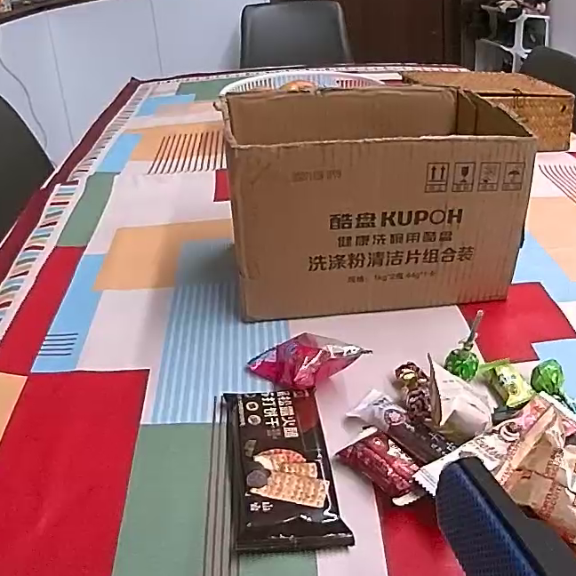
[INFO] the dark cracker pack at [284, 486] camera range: 11.5 inches
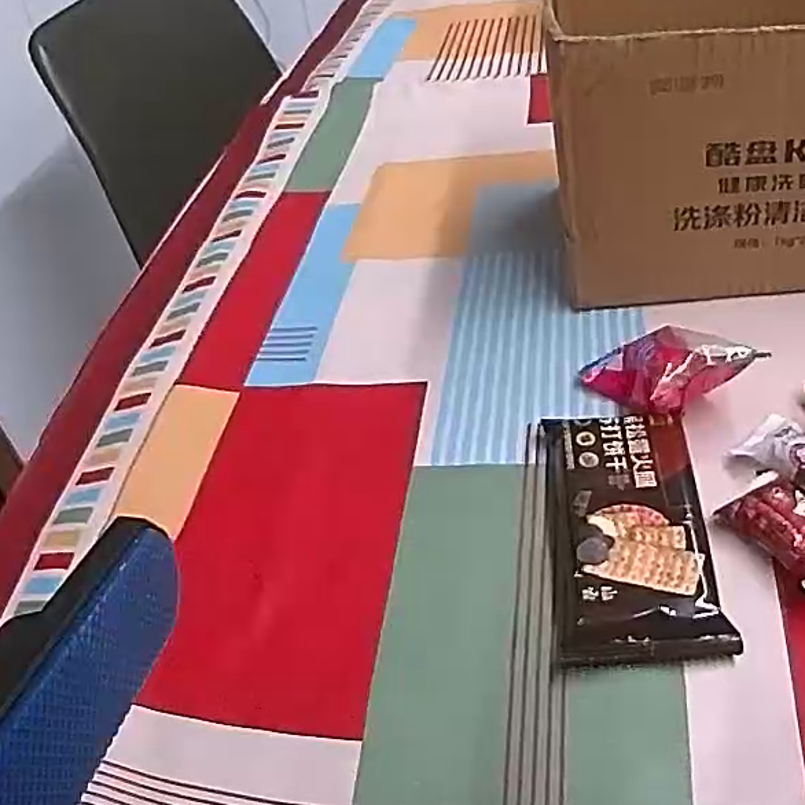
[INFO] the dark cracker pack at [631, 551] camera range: 11.7 inches
